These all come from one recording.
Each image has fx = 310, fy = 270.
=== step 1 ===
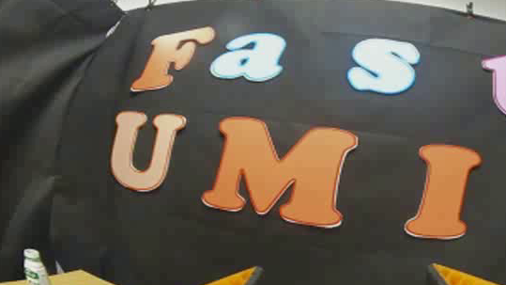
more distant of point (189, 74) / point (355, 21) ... Point (189, 74).
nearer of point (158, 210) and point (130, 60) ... Point (158, 210).
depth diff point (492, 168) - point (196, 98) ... -0.340m.
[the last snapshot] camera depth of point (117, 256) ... 0.921m.
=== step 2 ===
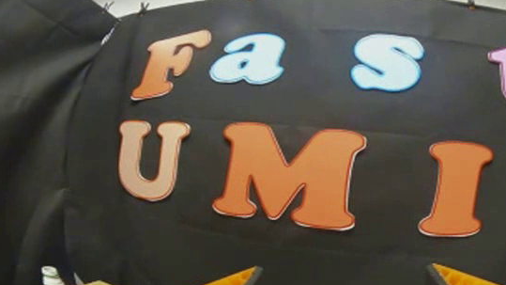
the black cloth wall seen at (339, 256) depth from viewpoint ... 0.684m.
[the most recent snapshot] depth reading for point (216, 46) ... 0.957m.
